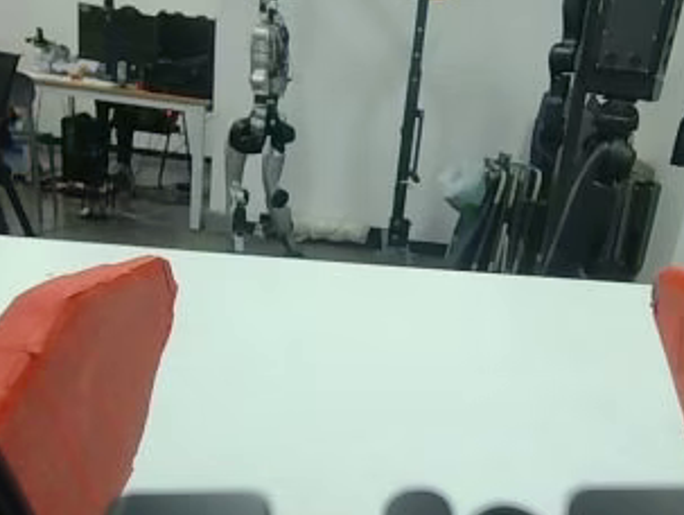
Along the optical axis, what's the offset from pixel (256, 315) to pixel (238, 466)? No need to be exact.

-0.2 m.

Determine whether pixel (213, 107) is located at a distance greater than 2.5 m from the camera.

Yes.

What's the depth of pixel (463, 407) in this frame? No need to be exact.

0.4 m.

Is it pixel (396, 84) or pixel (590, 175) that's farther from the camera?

Pixel (396, 84).

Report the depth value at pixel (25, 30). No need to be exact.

4.1 m.

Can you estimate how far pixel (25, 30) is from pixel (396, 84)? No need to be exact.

2.1 m.

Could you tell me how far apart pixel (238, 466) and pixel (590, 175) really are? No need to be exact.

2.8 m.

